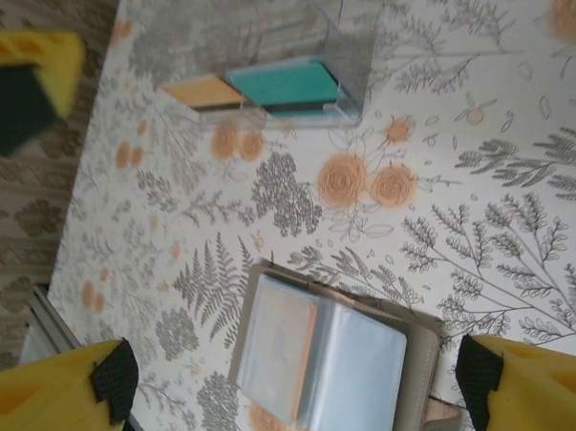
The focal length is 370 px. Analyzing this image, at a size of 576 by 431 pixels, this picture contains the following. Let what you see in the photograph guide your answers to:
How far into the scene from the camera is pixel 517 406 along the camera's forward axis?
0.232 feet

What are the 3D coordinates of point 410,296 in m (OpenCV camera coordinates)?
(0.076, 0.050, 0.231)

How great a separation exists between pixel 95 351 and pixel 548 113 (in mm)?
229

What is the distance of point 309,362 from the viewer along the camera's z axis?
26.0cm

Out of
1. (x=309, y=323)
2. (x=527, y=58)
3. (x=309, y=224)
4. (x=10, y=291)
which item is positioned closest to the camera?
(x=527, y=58)

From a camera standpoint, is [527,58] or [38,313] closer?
[527,58]

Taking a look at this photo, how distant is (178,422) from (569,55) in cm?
42.1

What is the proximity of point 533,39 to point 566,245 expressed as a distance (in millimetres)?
115

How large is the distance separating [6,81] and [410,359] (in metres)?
0.243

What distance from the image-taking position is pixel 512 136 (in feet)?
0.671

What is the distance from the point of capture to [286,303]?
27.7cm

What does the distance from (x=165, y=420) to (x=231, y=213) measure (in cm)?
22.3

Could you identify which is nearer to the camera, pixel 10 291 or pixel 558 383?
pixel 558 383

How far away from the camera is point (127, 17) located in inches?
22.04

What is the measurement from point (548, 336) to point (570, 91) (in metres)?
0.126

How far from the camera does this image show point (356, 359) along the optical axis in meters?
0.239

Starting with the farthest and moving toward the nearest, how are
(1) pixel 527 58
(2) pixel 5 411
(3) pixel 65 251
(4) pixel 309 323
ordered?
(3) pixel 65 251 > (4) pixel 309 323 > (1) pixel 527 58 > (2) pixel 5 411

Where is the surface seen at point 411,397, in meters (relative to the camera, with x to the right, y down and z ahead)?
(0.071, 0.105, 0.213)

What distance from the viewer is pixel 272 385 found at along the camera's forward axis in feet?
0.909

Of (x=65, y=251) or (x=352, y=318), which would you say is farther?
(x=65, y=251)

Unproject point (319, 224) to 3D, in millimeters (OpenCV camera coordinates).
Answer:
(24, 7, 283)

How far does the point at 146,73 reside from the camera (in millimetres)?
496

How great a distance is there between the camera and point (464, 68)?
226 millimetres
